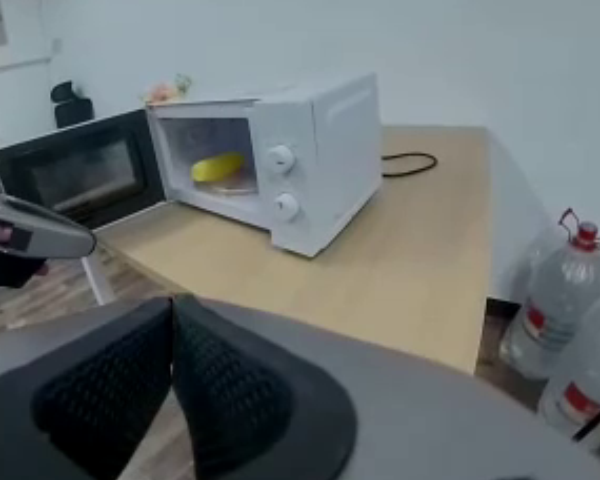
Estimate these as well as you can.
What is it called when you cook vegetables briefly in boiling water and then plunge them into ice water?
Blanching
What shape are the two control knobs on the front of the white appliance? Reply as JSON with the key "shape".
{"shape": "round"}
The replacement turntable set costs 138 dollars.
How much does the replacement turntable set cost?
The replacement turntable set costs 138 dollars.
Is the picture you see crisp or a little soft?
A little soft
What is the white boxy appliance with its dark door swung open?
A microwave oven
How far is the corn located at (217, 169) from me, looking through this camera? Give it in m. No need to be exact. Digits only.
0.70
